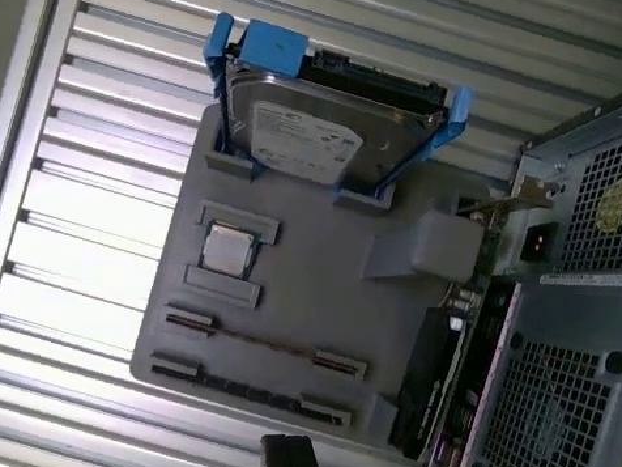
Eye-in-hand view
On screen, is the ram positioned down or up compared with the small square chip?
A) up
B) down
B
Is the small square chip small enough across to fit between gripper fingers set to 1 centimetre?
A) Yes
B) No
B
